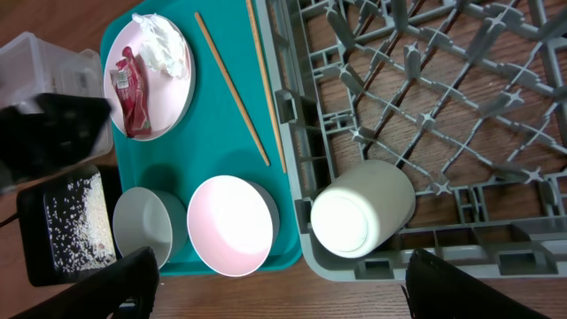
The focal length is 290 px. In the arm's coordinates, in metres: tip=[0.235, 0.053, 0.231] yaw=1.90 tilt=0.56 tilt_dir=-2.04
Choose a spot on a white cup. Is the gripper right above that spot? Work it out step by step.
White cup: pixel (365, 205)
Spot straight below the gripper: (350, 200)
Error right in the image ≈ 0.010 m
Error up in the image ≈ -0.002 m
Image right, in the arm's axes = (cos(yaw), sin(yaw)) = (cos(1.90), sin(1.90)) = (-0.323, 0.946)
Image up, in the arm's axes = (-sin(yaw), cos(yaw)) = (-0.946, -0.323)
Move = error right × image right + error up × image up = 0.010 × (-0.323, 0.946) + (-0.002) × (-0.946, -0.323) = (-0.001, 0.010) m
New position = tip + move = (0.235, 0.053) + (-0.001, 0.010) = (0.234, 0.063) m
Length of the move = √((-0.001)² + 0.010²) = 0.010 m
Lined up (within 0.02 m)? 0.010 < 0.02, so yes
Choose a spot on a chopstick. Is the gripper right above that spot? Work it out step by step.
Chopstick: pixel (198, 16)
Spot straight below the gripper: (350, 200)
Error right in the image ≈ -0.236 m
Error up in the image ≈ 0.221 m
Image right, in the arm's axes = (cos(yaw), sin(yaw)) = (cos(1.90), sin(1.90)) = (-0.323, 0.946)
Image up, in the arm's axes = (-sin(yaw), cos(yaw)) = (-0.946, -0.323)
Move = error right × image right + error up × image up = -0.236 × (-0.323, 0.946) + 0.221 × (-0.946, -0.323) = (-0.133, -0.295) m
New position = tip + move = (0.235, 0.053) + (-0.133, -0.295) = (0.102, -0.242) m
Length of the move = √((-0.133)² + (-0.295)²) = 0.324 m
Lined up (within 0.02 m)? 0.324 ≥ 0.02, so no
